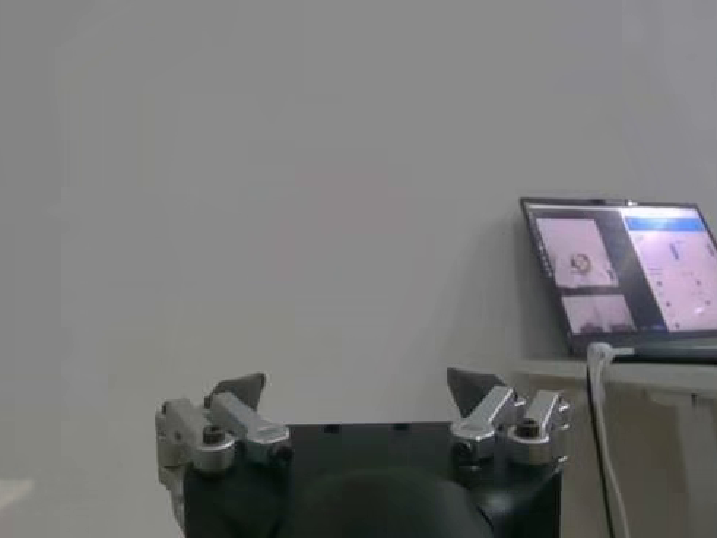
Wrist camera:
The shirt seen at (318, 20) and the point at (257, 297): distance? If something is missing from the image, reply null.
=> null
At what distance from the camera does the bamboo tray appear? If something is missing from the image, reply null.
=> null
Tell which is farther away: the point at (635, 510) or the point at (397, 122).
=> the point at (397, 122)
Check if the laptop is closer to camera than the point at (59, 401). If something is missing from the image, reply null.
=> no
